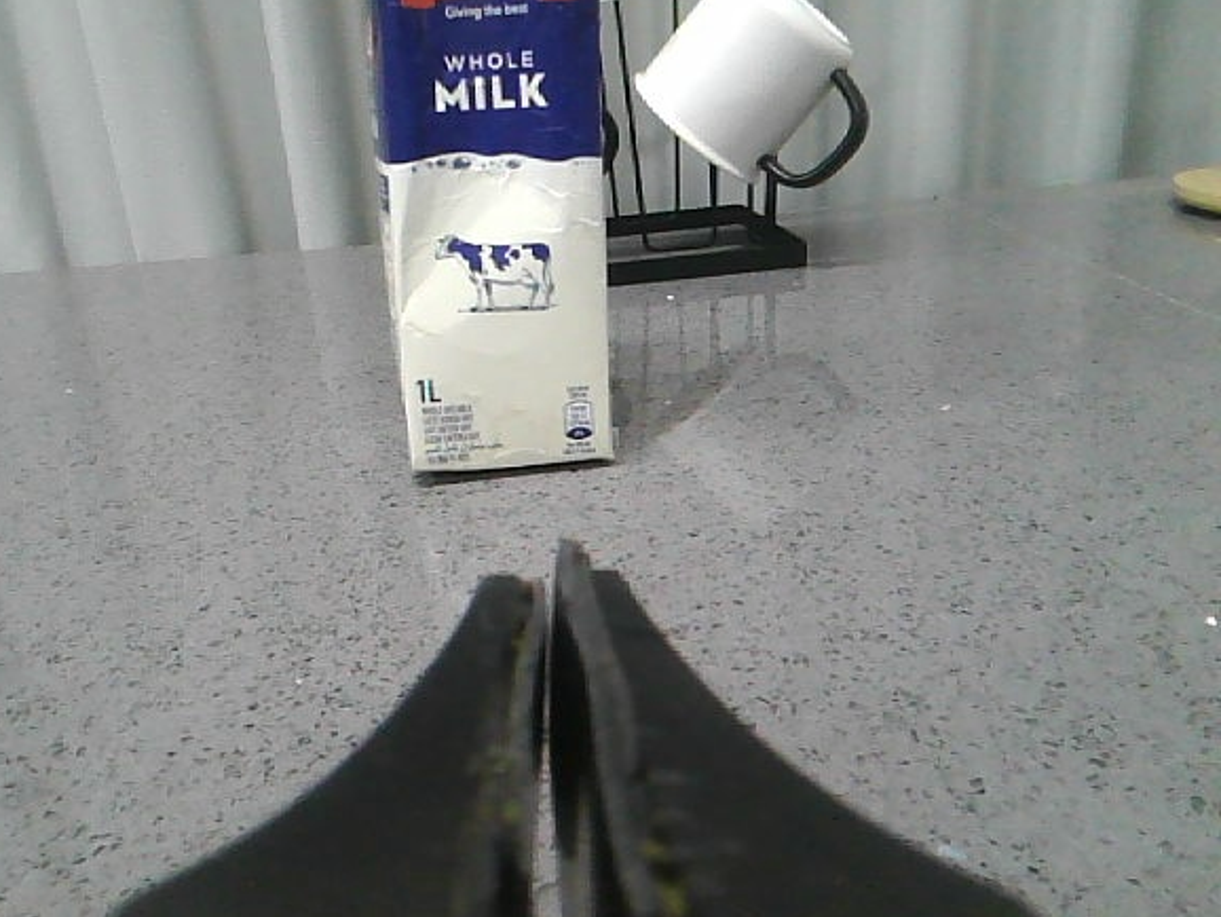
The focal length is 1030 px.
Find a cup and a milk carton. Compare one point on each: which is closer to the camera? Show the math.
Cup: pixel (753, 58), depth ≈ 53.7 cm
Milk carton: pixel (486, 51), depth ≈ 32.2 cm
Depths: 32.2 < 53.7
Answer: milk carton
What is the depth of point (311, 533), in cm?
34.2
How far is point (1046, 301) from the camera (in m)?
0.52
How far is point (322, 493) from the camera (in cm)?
37.0
